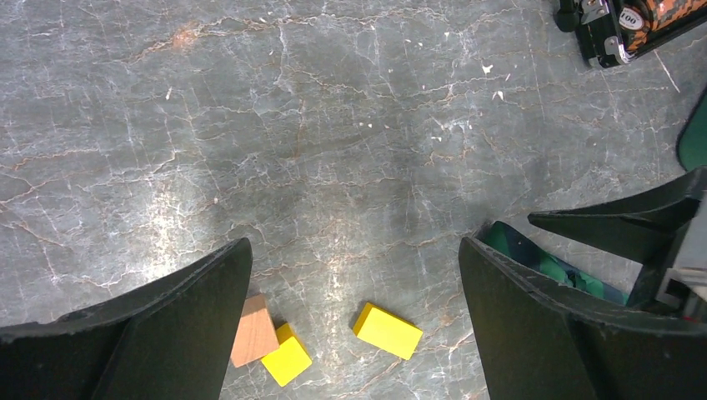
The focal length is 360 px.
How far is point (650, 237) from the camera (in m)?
0.215
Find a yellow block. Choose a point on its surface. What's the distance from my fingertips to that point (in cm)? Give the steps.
Where the fingertips would meet: at (354, 246), depth ≈ 14.9 cm
Yellow block: at (381, 329), depth ≈ 27.0 cm
Ahead = object depth − fingertip depth = 27.0 − 14.9 = 12.1 cm
Right of the fingertips ≈ 1.9 cm
Down from the fingertips ≈ 7.8 cm
Straight-line distance = √(ahead² + right² + down²) = √(12.1² + 1.9² + 7.8²) = 14.5 cm
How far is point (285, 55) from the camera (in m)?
0.247
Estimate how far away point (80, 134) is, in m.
0.210
